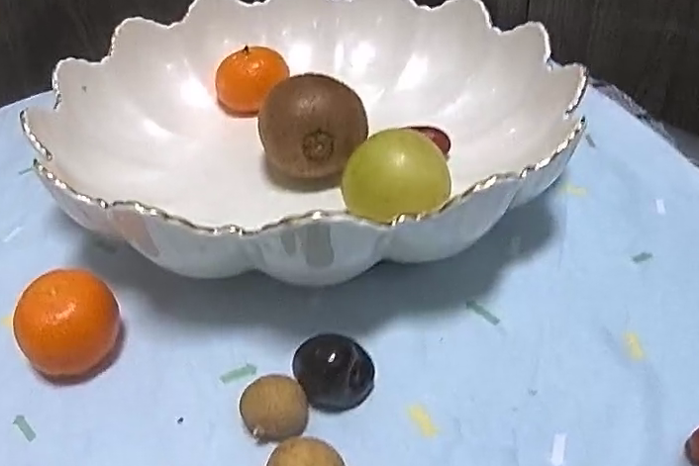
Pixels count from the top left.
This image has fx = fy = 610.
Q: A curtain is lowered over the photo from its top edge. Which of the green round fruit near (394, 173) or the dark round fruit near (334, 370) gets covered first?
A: the green round fruit
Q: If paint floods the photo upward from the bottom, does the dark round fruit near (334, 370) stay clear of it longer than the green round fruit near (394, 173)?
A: no
